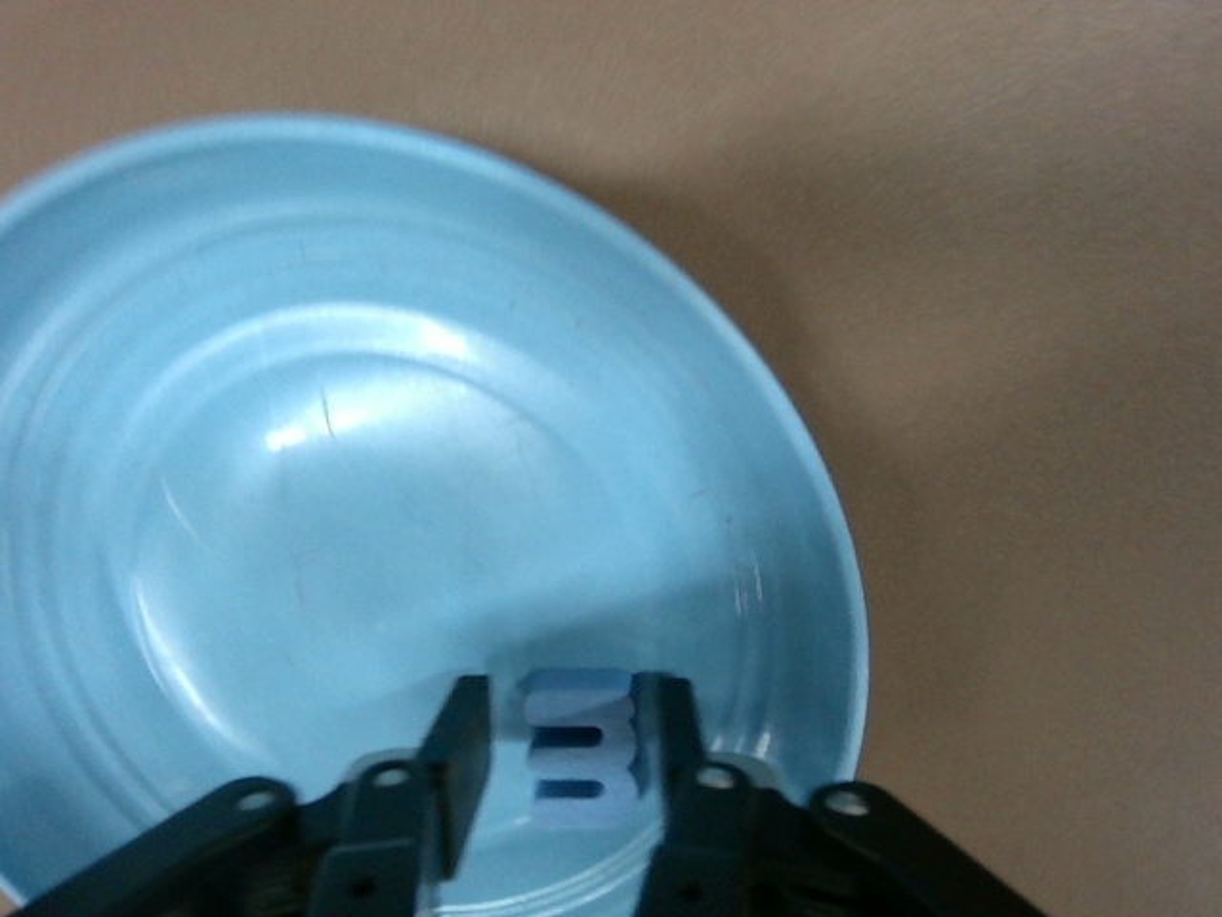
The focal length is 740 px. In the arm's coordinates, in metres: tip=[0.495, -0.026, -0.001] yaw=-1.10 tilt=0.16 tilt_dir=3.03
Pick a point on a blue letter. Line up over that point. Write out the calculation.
Blue letter: at (577, 749)
Going straight down, the gripper lands at: (570, 746)
Offset right in the picture ≈ 0.003 m
Offset up in the picture ≈ 0.004 m
Picture right, in the arm's axes = (cos(yaw), sin(yaw)) = (cos(-1.10), sin(-1.10)) = (0.454, -0.891)
Picture up, in the arm's axes = (-sin(yaw), cos(yaw)) = (0.891, 0.454)
Move = offset right * picture right + offset up * picture up = 0.003 * (0.454, -0.891) + 0.004 * (0.891, 0.454) = (0.005, -0.001) m
Target = tip + move = (0.495, -0.026) + (0.005, -0.001) = (0.500, -0.027) m
Distance to move = sqrt(0.005^2 + (-0.001)^2) = 0.005 m
Lined up already (within 0.02 m)? 0.005 < 0.02, so yes
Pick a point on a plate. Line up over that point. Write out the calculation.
Plate: at (382, 480)
Going straight down, the gripper lands at: (570, 746)
Offset right in the picture ≈ -0.036 m
Offset up in the picture ≈ 0.061 m
Picture right, in the arm's axes = (cos(yaw), sin(yaw)) = (cos(-1.10), sin(-1.10)) = (0.454, -0.891)
Picture up, in the arm's axes = (-sin(yaw), cos(yaw)) = (0.891, 0.454)
Move = offset right * picture right + offset up * picture up = -0.036 * (0.454, -0.891) + 0.061 * (0.891, 0.454) = (0.038, 0.060) m
Target = tip + move = (0.495, -0.026) + (0.038, 0.060) = (0.533, 0.034) m
Distance to move = sqrt(0.038^2 + 0.060^2) = 0.071 m
Lined up already (within 0.02 m)? 0.071 >= 0.02, so no
